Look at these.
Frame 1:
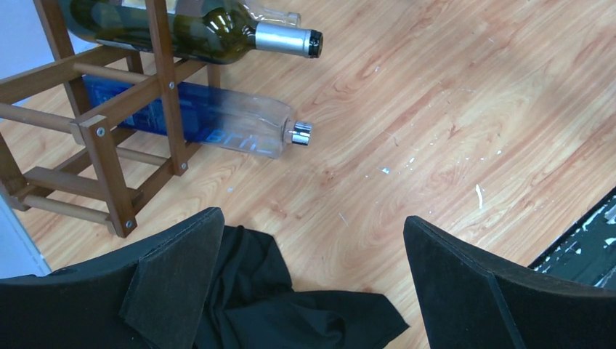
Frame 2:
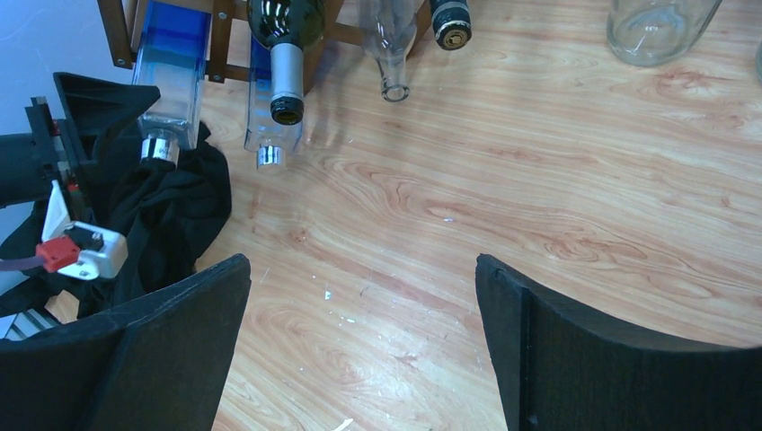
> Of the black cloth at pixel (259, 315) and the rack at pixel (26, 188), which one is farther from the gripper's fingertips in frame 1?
the rack
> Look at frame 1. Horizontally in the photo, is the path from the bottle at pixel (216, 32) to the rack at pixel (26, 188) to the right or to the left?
left
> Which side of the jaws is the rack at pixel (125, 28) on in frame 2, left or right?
left
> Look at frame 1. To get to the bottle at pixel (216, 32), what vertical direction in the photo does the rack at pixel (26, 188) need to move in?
up
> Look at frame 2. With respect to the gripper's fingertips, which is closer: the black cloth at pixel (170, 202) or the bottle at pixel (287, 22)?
the bottle
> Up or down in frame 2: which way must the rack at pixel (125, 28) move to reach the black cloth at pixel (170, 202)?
down
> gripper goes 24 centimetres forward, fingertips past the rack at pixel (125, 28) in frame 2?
no
